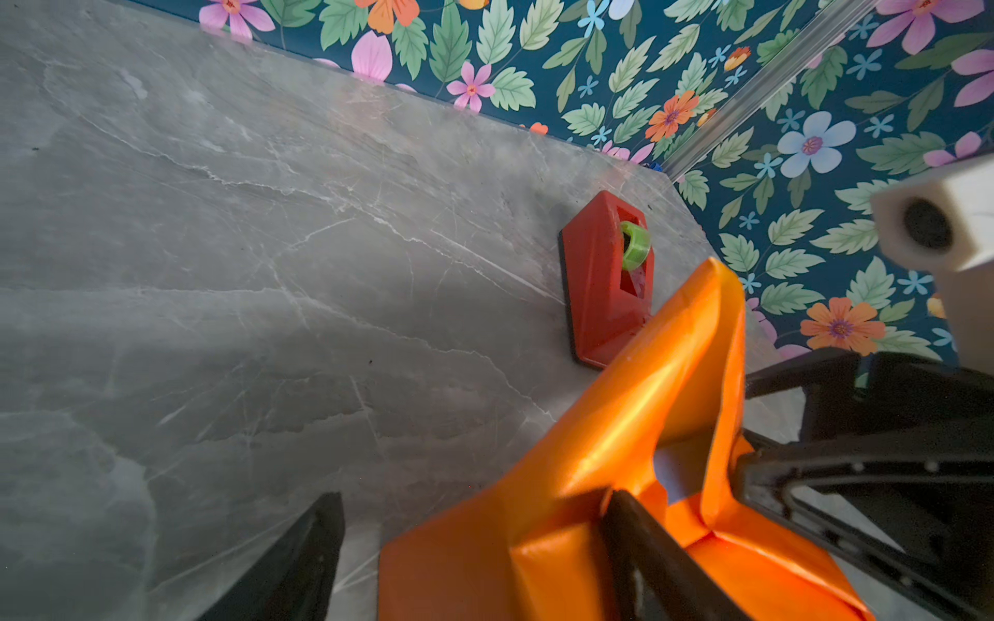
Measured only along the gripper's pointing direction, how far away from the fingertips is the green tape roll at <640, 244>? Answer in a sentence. Along where the gripper points, the separation between its tips and the green tape roll at <640, 244> is 24.0 centimeters.
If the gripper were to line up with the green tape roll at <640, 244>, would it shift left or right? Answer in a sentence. In the photo, the green tape roll at <640, 244> is found to the right of the gripper.
